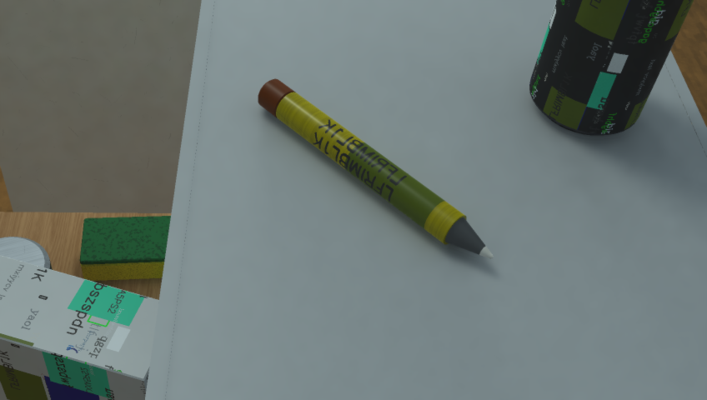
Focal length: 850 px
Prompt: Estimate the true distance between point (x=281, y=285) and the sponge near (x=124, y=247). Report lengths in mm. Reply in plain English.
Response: Estimated: 582 millimetres.

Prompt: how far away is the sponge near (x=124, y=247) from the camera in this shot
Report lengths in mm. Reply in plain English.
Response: Somewhere near 862 millimetres.

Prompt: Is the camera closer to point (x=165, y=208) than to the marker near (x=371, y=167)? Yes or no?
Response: No

